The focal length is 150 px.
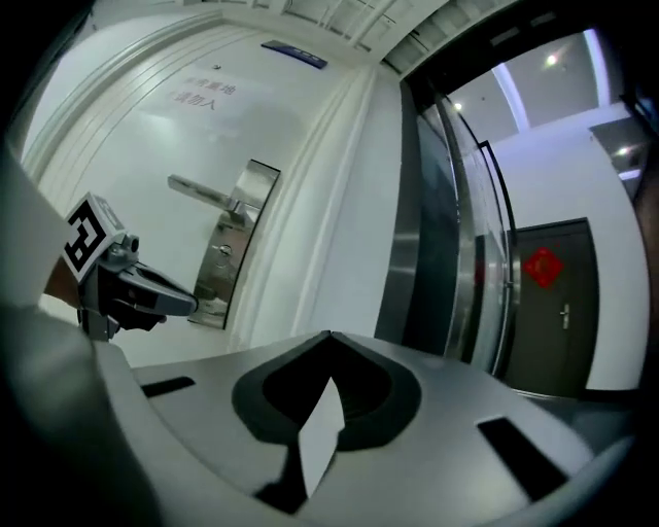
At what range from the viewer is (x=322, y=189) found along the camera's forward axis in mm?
288

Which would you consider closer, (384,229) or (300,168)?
(300,168)

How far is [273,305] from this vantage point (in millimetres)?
238

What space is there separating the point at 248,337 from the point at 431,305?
0.367 m

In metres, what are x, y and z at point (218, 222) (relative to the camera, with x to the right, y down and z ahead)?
(-0.197, -0.064, 0.235)

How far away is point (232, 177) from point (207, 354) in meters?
0.335

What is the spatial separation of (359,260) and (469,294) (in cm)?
22.8

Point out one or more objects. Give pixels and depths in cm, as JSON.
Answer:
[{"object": "lock plate", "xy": [235, 242], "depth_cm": 24.4}, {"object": "handle", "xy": [207, 190], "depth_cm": 18.1}]

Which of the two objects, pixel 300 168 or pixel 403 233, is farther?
pixel 403 233

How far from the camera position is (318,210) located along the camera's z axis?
280 millimetres

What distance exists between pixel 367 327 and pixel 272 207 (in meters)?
0.325

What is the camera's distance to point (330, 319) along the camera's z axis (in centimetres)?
29.0

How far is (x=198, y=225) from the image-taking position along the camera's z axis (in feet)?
0.739

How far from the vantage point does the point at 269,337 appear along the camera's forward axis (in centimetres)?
22.7

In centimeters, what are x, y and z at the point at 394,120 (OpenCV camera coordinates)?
(26.6, -58.1, 49.8)

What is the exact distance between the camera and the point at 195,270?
219 mm

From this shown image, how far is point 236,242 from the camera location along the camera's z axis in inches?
9.63

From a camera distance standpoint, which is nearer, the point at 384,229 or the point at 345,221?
the point at 345,221
